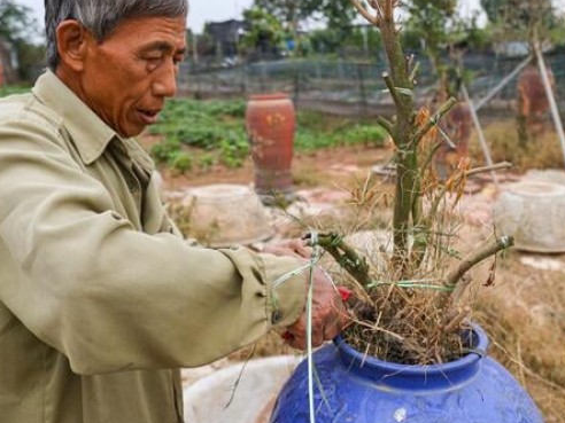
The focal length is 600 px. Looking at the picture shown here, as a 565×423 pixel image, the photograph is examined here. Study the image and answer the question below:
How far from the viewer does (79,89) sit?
122cm

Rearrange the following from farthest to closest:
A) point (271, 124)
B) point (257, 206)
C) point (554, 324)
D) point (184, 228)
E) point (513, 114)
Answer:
point (513, 114), point (271, 124), point (257, 206), point (184, 228), point (554, 324)

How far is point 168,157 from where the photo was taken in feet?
36.6

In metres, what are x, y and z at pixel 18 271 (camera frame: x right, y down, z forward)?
(-0.40, 0.09, 0.95)

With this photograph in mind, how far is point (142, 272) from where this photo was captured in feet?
2.68

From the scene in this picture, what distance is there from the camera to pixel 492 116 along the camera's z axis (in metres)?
11.8

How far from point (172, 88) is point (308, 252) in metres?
0.43

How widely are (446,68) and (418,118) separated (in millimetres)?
7045

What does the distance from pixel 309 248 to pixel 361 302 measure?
20cm

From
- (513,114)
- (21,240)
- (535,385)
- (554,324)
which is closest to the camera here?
(21,240)

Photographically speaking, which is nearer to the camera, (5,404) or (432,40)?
(5,404)

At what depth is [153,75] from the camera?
3.94ft

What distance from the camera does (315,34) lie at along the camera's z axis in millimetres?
25803

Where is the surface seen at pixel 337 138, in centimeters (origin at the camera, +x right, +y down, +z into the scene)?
(117, -157, 1283)

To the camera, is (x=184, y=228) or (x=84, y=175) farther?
(x=184, y=228)

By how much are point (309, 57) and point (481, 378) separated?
18.7 m

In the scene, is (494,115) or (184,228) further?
(494,115)

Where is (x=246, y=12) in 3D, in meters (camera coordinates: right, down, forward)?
(-1.39, -7.75, 23.38)

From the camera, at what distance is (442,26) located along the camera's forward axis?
324 inches

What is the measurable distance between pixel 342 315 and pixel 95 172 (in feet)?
1.83

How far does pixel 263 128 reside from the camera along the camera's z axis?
293 inches

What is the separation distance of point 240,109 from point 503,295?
1363 cm

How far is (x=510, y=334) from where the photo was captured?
3.29m
